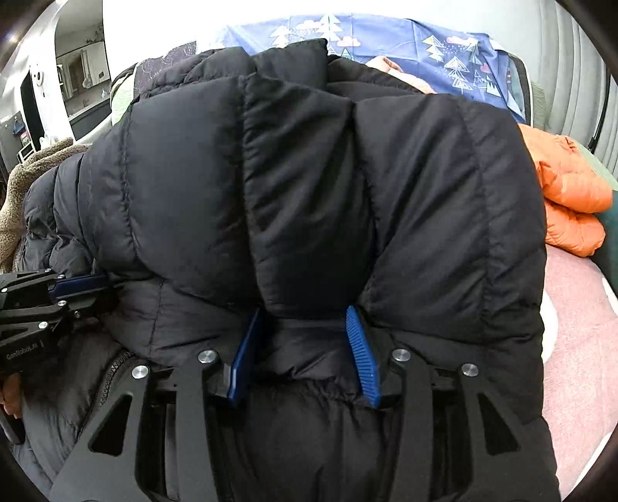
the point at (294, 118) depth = 81mm
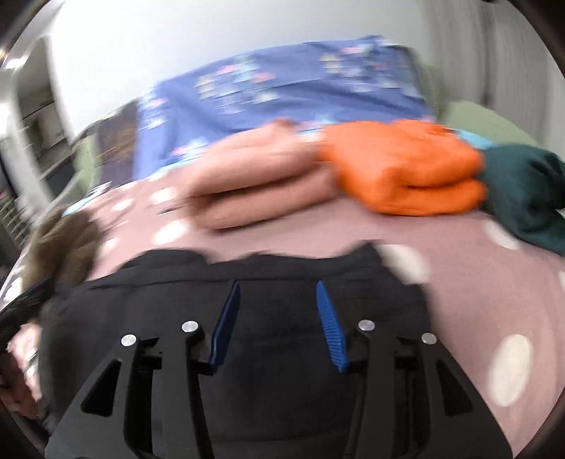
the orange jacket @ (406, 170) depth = 231mm
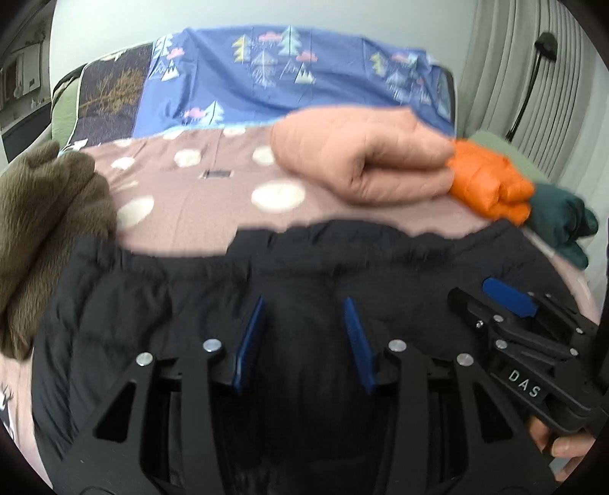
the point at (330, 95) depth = 843mm
